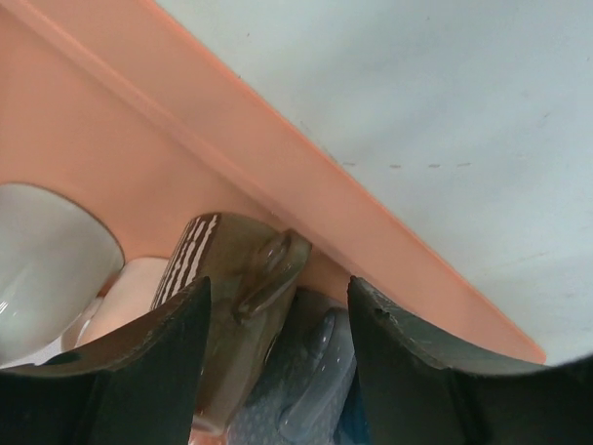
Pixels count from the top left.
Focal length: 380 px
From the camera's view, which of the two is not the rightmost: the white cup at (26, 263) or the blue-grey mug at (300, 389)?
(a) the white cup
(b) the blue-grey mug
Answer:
a
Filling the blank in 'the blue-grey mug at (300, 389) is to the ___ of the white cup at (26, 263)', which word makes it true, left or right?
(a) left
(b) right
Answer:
b
